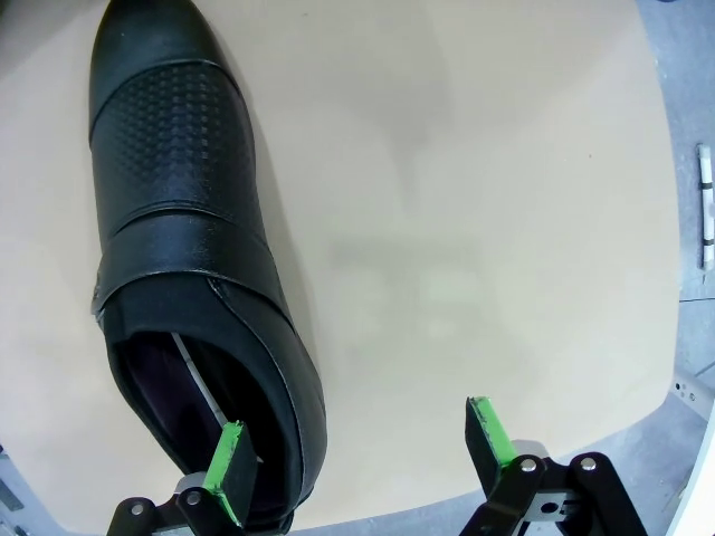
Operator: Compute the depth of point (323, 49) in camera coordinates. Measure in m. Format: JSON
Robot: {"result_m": 0.178}
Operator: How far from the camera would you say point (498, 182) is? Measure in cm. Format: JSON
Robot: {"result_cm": 18.9}
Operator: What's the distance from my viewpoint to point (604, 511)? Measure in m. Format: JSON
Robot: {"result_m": 0.068}
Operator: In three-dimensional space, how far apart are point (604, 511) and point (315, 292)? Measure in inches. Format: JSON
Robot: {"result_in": 6.9}
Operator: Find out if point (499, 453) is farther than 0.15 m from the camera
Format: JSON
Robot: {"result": false}
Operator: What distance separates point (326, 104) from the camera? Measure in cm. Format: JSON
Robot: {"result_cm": 18.7}
